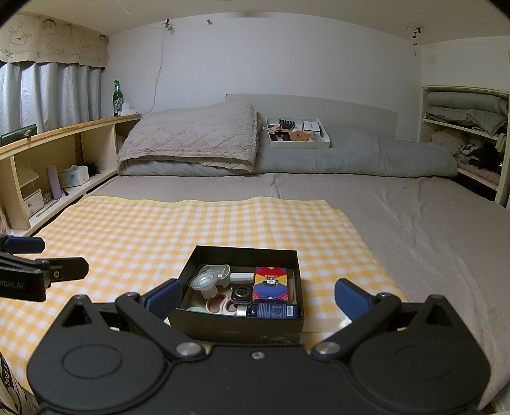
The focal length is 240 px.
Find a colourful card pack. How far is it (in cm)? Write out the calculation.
Location: (270, 286)
Edges: (254, 284), (287, 284)
Apparent size = 287 − 254 = 33 px
True size ≈ 5.9 cm
Depth = focal length × true size / apparent size = 240 × 5.9 / 33 = 42.9 cm
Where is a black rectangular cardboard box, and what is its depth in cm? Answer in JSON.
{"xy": [200, 326], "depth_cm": 30.9}
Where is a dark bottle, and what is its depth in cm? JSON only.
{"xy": [117, 94], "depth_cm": 116.6}
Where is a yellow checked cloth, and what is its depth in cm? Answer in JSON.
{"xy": [135, 245], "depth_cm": 57.2}
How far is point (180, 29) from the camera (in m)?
1.059
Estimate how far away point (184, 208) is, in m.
0.782
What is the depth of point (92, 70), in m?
1.009
